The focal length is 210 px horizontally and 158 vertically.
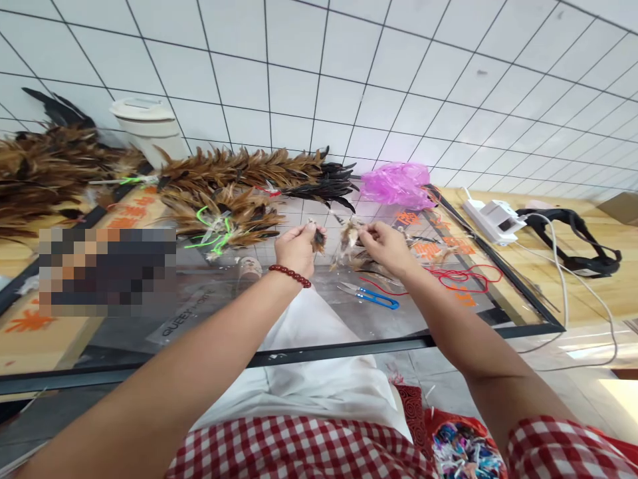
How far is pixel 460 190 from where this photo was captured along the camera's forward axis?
0.729 m

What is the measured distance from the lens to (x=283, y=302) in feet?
0.884

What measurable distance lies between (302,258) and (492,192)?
89.5 centimetres

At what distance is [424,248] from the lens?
0.441 m

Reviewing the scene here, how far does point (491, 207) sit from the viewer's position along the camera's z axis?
0.530 meters

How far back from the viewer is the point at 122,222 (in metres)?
0.399

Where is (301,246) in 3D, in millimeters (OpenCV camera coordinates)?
(-24, 14, 303)

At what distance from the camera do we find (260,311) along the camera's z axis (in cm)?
25.0

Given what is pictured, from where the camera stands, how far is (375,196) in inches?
21.65

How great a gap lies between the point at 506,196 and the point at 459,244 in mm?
569

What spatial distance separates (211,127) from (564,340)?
218.8 centimetres

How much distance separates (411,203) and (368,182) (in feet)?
0.459

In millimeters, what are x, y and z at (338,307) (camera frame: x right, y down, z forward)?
(111, 485, 1124)

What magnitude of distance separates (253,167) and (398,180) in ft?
1.120

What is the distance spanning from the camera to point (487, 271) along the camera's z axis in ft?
1.369

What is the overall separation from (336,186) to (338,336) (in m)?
0.428

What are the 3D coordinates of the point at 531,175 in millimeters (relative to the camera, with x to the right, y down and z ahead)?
(764, -305, 689)

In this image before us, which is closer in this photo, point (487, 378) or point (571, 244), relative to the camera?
point (487, 378)

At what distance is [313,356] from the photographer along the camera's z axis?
26.0 cm
